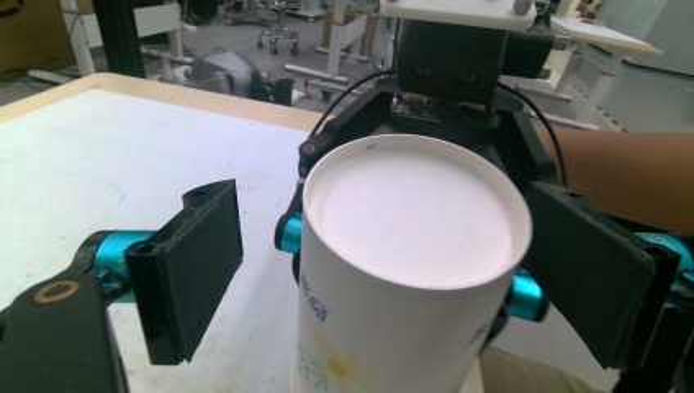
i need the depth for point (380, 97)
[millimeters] 171 mm
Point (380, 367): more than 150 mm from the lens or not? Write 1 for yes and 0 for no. 0
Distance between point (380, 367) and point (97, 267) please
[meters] 0.067 m
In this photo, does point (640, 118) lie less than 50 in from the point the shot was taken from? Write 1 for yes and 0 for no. 0
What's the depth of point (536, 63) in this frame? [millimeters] 142 mm
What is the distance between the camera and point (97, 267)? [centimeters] 7.5 cm
